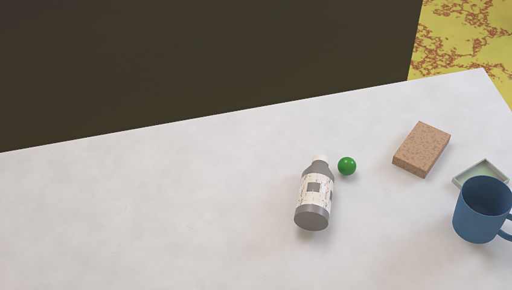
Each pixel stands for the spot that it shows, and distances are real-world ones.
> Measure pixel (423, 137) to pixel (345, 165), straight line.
16 centimetres
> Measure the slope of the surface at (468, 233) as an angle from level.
87°
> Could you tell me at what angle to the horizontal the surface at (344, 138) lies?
0°
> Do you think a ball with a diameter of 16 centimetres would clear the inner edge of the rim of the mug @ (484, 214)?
no
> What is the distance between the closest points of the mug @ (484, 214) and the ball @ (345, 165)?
18 centimetres
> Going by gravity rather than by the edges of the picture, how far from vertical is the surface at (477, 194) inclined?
2°
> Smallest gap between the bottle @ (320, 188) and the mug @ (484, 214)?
20 centimetres
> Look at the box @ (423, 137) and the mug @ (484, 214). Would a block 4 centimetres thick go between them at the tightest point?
yes
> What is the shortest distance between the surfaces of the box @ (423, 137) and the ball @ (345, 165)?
7 centimetres
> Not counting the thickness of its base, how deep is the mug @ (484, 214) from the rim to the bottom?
8 centimetres
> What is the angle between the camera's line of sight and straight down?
40°
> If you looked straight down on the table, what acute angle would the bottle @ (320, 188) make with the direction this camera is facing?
14°
